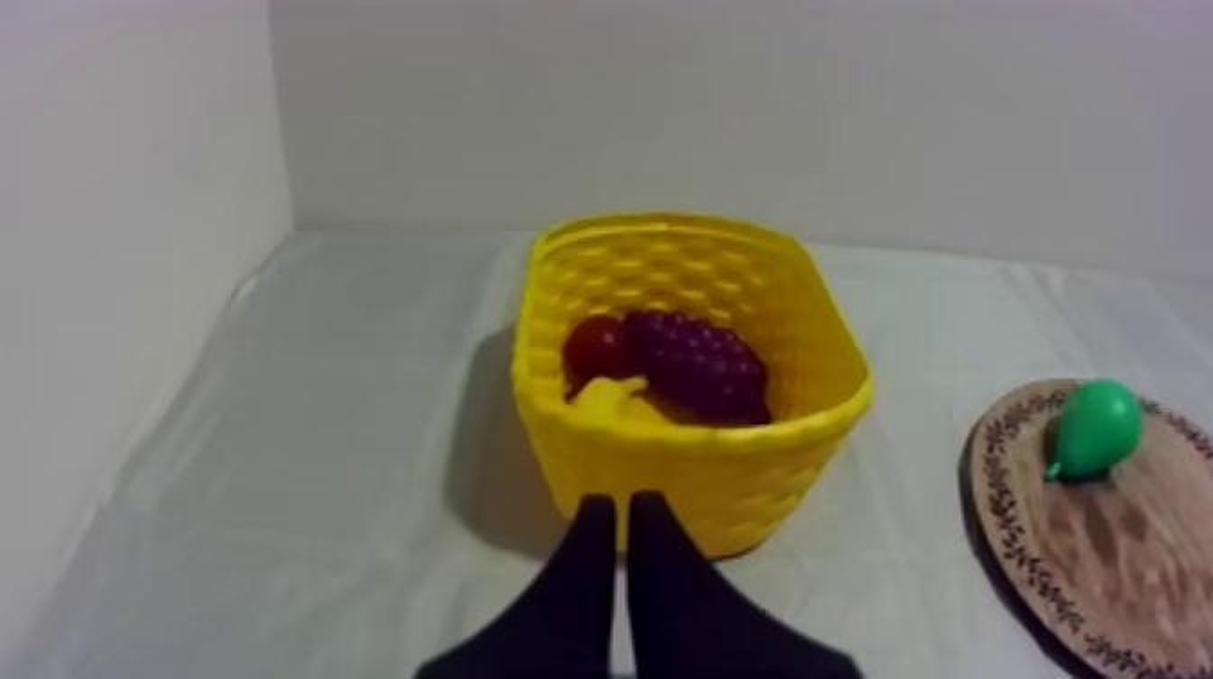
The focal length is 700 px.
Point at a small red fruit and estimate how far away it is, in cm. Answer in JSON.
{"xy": [596, 345], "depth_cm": 48.3}
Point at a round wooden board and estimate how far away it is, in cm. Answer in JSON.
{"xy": [1096, 546], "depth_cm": 36.6}
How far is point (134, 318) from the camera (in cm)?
43.3
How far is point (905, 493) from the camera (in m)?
0.420
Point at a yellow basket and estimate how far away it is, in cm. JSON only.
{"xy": [722, 269], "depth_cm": 50.5}
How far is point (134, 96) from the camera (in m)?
0.399
